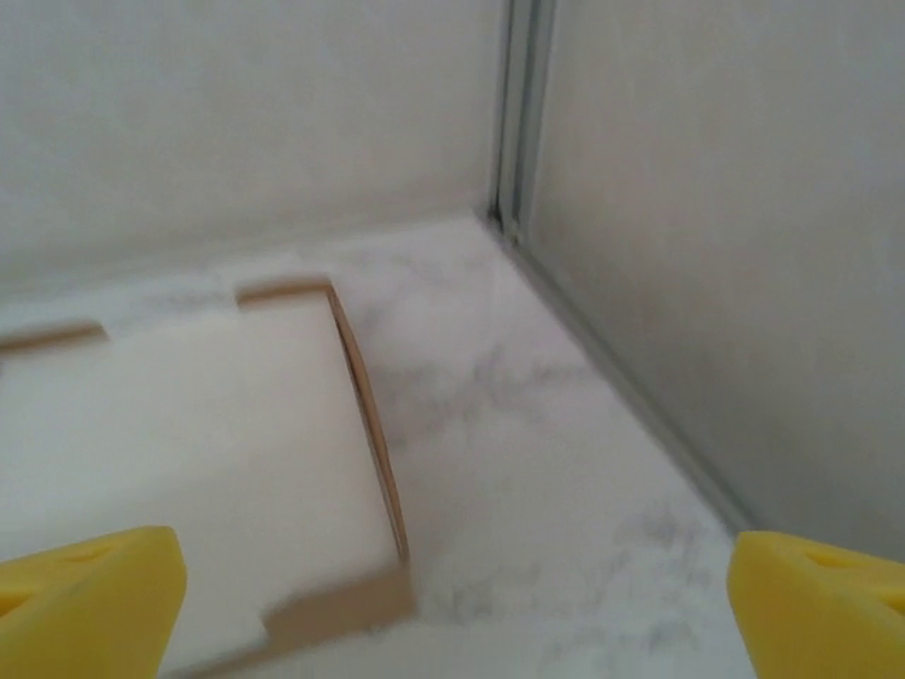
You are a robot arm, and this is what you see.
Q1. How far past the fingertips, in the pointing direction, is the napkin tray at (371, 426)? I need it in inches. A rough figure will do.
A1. roughly 7 inches

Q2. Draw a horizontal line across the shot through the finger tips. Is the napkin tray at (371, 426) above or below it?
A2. above

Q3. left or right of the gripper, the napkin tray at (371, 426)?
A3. left

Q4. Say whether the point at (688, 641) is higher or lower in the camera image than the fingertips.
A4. lower

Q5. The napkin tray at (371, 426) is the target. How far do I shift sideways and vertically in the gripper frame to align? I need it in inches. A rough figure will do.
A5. left: 2 inches / down: 4 inches

